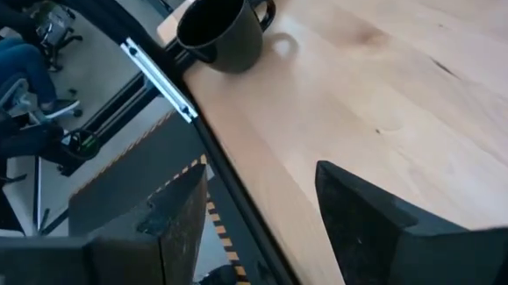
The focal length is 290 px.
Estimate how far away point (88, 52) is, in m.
2.798
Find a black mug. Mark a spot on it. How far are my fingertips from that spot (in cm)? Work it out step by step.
Where the fingertips would meet: at (263, 176), depth ≈ 10.9 cm
Black mug: at (229, 13), depth ≈ 41.0 cm
Ahead = object depth − fingertip depth = 41.0 − 10.9 = 30.1 cm
Right of the fingertips ≈ -1.9 cm
Down from the fingertips ≈ -18.2 cm
Distance = √(ahead² + right² + down²) = √(30.1² + (-1.9)² + (-18.2)²) = 35.2 cm
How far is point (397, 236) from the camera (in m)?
0.062
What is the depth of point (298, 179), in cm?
30.3
